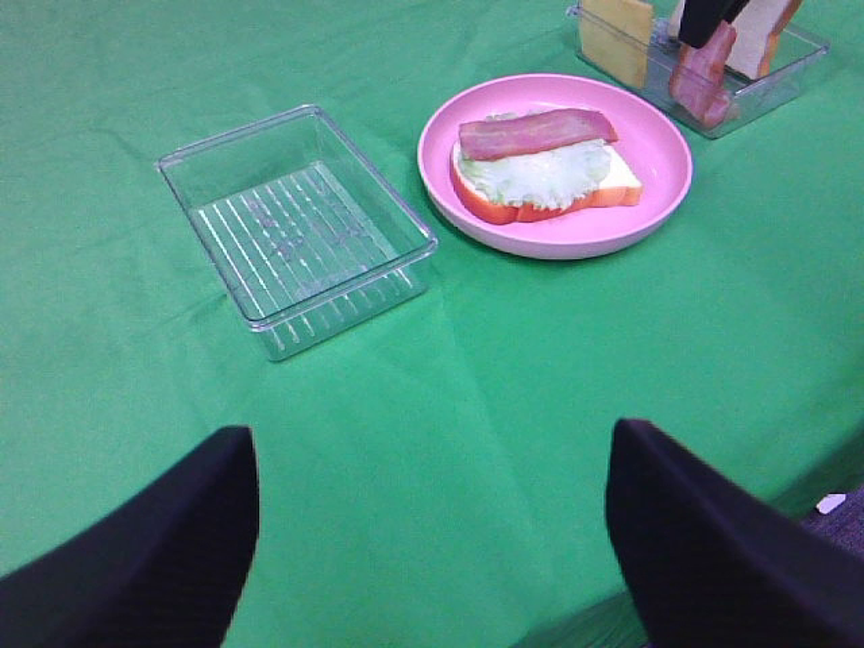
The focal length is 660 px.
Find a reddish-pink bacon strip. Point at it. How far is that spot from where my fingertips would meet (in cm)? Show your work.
Where the fingertips would meet: pixel (428, 469), depth ≈ 12.1 cm
Reddish-pink bacon strip: pixel (544, 131), depth ≈ 53.6 cm
Forward = object depth - fingertip depth = 53.6 - 12.1 = 41.5 cm
Right of the fingertips ≈ 9.3 cm
Down from the fingertips ≈ -16.3 cm
Distance = sqrt(forward^2 + right^2 + down^2) = sqrt(41.5^2 + 9.3^2 + (-16.3)^2) = 45.5 cm
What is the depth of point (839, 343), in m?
0.439
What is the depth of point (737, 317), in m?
0.453
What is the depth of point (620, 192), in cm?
51.1
